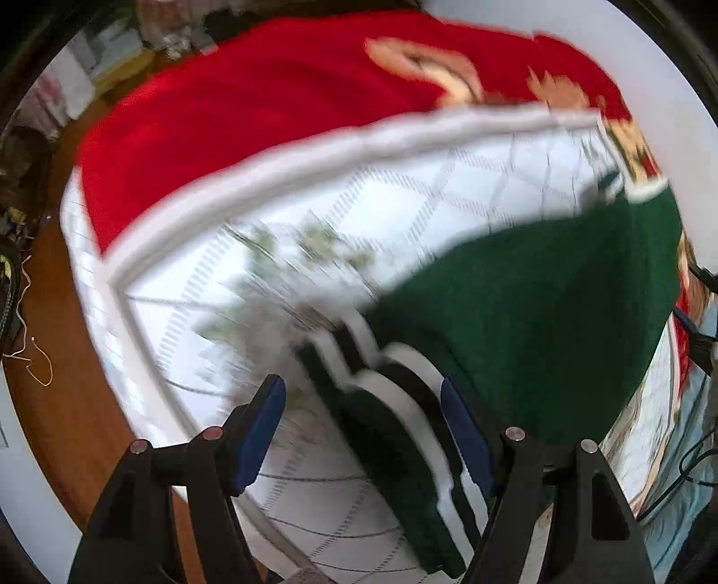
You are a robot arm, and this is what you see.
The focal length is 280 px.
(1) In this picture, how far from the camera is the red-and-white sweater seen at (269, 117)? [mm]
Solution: About 178 mm.
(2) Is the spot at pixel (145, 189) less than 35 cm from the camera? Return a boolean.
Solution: True
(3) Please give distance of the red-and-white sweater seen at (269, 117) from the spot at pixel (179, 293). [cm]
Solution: About 15.6 cm.
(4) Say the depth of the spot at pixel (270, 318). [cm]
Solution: About 16.8 cm.
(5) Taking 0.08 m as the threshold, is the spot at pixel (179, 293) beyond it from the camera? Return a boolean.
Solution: True
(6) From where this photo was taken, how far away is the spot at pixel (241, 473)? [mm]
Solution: About 62 mm.
